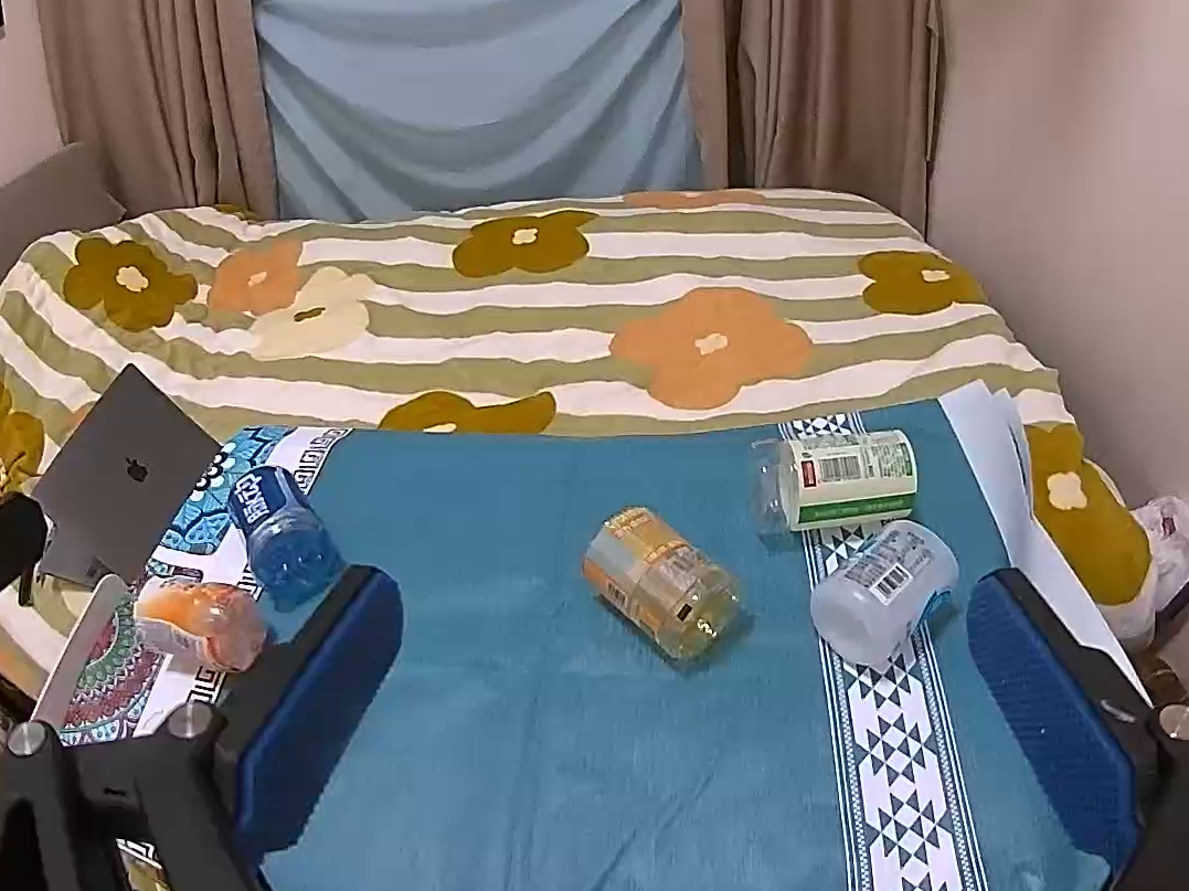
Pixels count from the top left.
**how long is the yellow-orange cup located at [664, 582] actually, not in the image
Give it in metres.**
0.093 m

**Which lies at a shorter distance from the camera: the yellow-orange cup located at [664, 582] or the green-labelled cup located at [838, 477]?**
the yellow-orange cup

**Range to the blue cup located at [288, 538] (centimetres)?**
38.0 cm

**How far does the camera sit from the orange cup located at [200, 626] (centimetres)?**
31.6 cm

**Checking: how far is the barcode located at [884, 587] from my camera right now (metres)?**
0.342 m

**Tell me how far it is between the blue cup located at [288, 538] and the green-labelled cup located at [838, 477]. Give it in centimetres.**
35.7 cm

